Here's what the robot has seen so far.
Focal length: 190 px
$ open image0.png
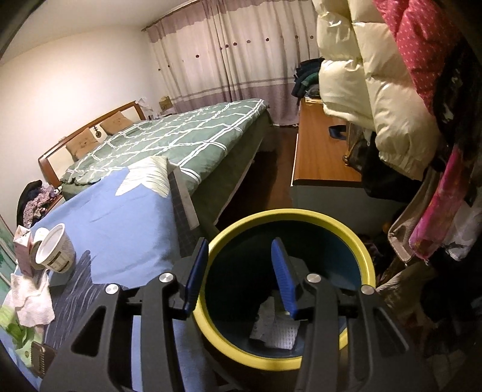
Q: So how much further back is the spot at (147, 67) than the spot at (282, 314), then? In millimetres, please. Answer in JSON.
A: {"answer_mm": 2207}
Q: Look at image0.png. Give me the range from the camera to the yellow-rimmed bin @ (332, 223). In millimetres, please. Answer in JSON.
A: {"answer_mm": 249}
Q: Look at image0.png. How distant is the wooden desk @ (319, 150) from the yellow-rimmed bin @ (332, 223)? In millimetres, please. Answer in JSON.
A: {"answer_mm": 539}
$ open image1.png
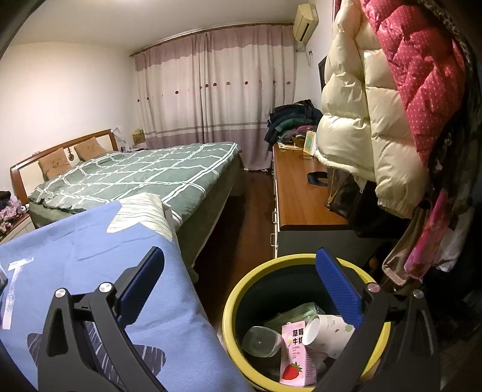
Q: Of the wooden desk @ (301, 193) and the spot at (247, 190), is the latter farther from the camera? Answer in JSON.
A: {"answer": true}
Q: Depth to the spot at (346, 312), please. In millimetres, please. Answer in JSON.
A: {"answer_mm": 63}
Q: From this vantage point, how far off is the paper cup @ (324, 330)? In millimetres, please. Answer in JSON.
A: {"answer_mm": 186}
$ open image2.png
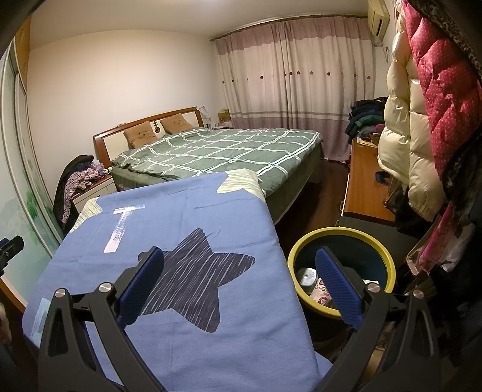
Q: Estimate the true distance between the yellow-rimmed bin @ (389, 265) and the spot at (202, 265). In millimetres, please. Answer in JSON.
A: {"answer_mm": 372}
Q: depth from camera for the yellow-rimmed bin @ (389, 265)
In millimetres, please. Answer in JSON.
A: {"answer_mm": 268}
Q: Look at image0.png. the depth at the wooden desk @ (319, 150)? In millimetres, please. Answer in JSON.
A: {"answer_mm": 697}
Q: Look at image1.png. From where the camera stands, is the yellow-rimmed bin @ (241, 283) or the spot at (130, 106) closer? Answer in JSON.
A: {"answer": "yellow-rimmed bin @ (241, 283)"}
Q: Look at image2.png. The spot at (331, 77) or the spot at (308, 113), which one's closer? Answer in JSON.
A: {"answer": "spot at (331, 77)"}
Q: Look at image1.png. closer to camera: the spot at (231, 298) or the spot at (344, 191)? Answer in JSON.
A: {"answer": "spot at (231, 298)"}
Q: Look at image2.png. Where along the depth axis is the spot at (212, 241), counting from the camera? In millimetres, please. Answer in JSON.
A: {"answer_mm": 347}
